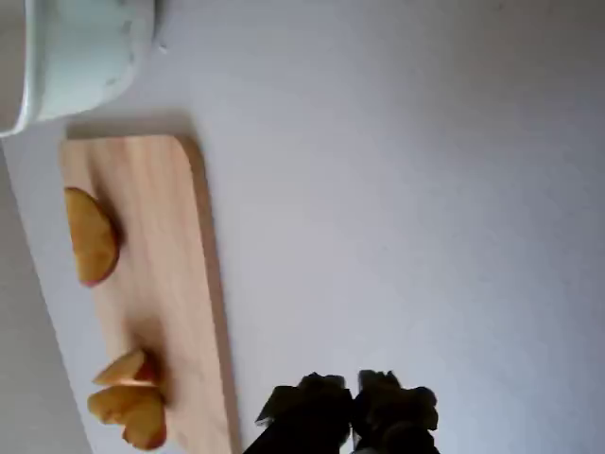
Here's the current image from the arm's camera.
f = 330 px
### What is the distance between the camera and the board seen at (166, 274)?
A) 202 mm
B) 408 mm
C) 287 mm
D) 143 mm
A)

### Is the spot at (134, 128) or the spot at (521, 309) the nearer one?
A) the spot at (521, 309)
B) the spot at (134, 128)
A)

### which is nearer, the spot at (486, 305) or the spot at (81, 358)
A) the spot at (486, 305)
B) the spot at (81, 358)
A)

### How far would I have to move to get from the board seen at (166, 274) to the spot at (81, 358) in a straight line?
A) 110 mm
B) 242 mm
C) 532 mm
B)

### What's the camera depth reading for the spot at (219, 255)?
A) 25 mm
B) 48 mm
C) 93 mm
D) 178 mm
D)

